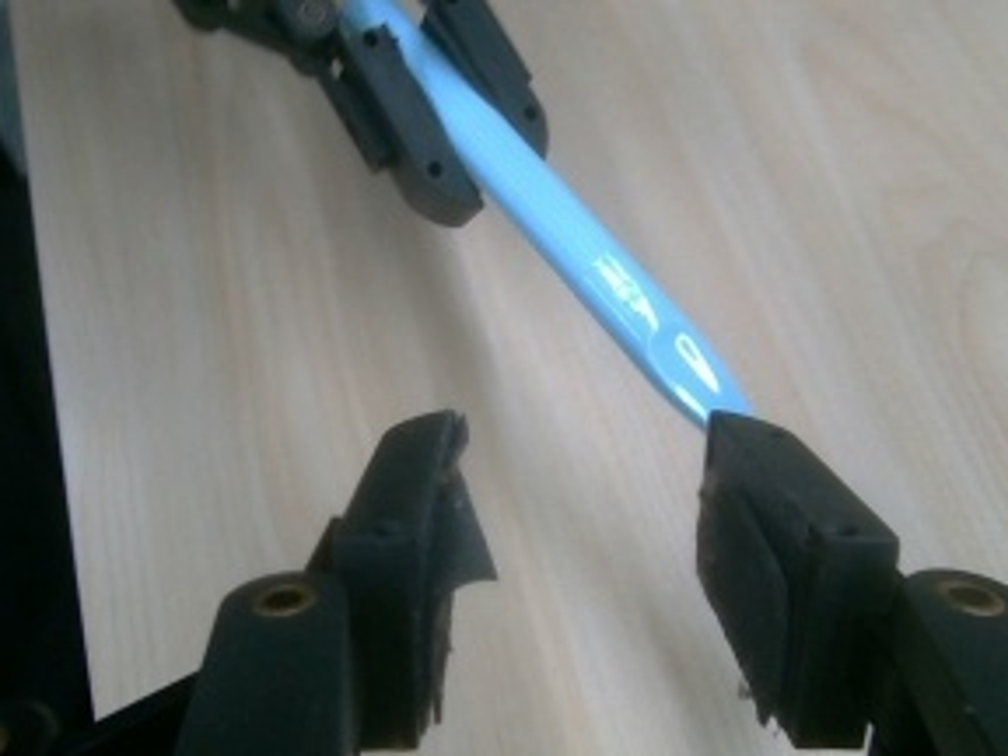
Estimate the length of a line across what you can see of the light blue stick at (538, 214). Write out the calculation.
Real size ≈ 1.1 cm
Edge pixels: (522, 229), (567, 190)
Size in pixels = sqrt((567 - 522)^2 + (229 - 190)^2) = 60 px
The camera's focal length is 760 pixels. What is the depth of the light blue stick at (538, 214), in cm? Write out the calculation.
Depth = focal length * real size / size in pixels = 760 * 1.1 / 60 = 13.9 cm
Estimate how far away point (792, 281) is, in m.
0.217
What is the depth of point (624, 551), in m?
0.192
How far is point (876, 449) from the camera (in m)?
0.202
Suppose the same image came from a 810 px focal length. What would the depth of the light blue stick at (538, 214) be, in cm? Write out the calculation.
Depth = focal length * real size / size in pixels = 810 * 1.1 / 60 = 14.9 cm
